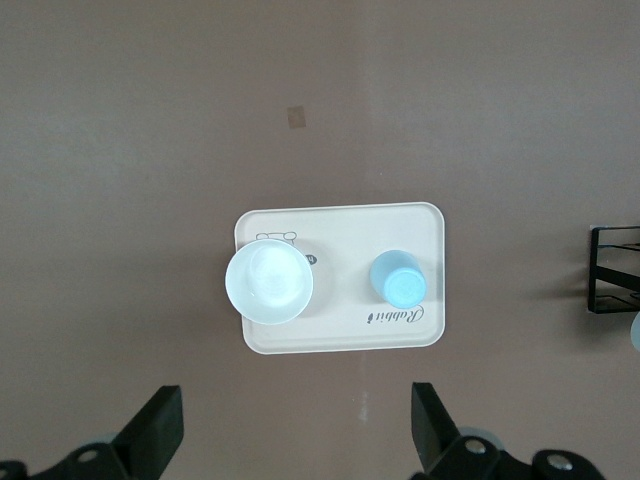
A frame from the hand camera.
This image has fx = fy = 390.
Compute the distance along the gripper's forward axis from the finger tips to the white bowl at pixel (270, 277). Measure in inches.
About 15.8 in
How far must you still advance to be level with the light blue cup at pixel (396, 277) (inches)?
About 12.4 in
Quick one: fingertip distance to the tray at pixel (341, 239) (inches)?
About 16.4 in
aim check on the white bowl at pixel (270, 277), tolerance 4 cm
No
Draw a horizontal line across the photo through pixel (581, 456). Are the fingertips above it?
Yes
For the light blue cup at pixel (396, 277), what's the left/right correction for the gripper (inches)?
Right: 3.9 in
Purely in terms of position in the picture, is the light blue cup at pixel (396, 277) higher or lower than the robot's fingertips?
Higher
